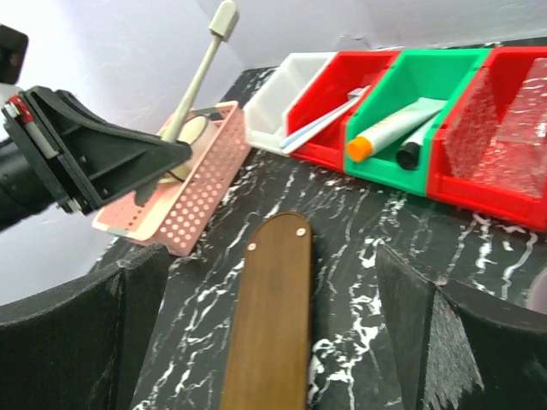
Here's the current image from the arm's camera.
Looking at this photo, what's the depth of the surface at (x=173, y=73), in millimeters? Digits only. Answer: 836
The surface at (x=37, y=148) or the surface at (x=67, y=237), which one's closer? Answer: surface at (x=37, y=148)
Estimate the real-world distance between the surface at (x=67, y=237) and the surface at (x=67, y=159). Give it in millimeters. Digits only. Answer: 537
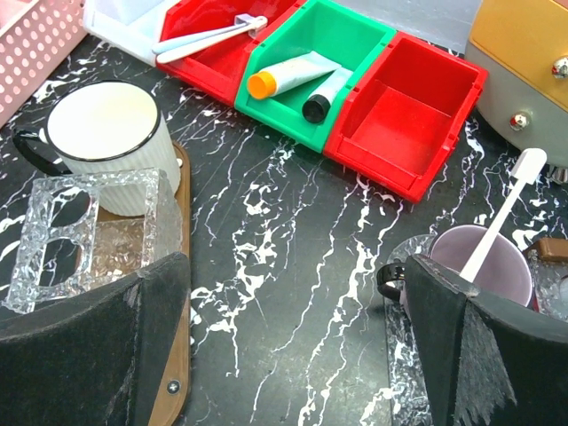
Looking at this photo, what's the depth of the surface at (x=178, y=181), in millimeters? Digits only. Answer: 393
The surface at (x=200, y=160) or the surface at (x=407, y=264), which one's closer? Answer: surface at (x=407, y=264)
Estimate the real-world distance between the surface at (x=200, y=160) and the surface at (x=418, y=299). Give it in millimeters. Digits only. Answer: 369
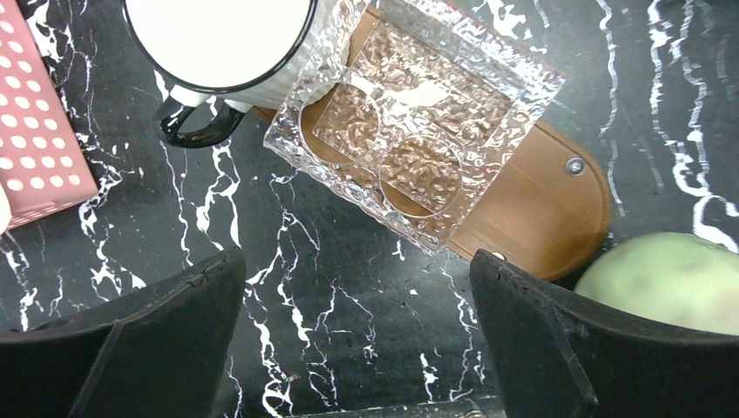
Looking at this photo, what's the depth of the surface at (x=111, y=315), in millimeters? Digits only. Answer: 80
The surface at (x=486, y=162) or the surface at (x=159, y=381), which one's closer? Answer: surface at (x=159, y=381)
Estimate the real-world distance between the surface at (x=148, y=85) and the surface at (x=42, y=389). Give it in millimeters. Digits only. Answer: 293
